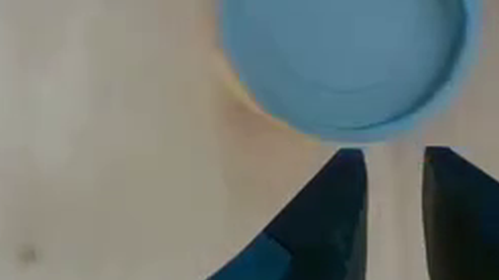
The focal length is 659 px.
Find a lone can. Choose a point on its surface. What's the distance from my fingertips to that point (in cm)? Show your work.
Where the fingertips would meet: at (387, 178), depth ≈ 11.0 cm
Lone can: at (348, 3), depth ≈ 15.4 cm
Ahead = object depth − fingertip depth = 15.4 − 11.0 = 4.4 cm
Right of the fingertips ≈ -0.5 cm
Down from the fingertips ≈ -3.3 cm
Distance = √(ahead² + right² + down²) = √(4.4² + (-0.5)² + (-3.3)²) = 5.5 cm
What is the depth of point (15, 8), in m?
0.163
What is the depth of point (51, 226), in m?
0.160
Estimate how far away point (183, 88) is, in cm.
17.2
